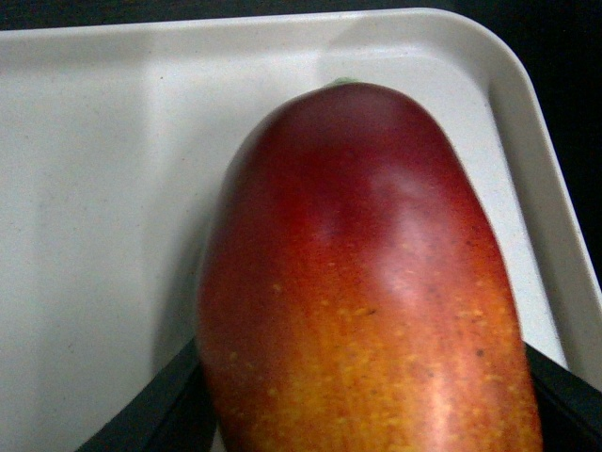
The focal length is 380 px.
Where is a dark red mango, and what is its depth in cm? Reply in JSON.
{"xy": [358, 324], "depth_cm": 5.8}
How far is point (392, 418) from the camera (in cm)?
5.6
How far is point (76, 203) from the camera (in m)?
0.109
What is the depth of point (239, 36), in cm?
12.0
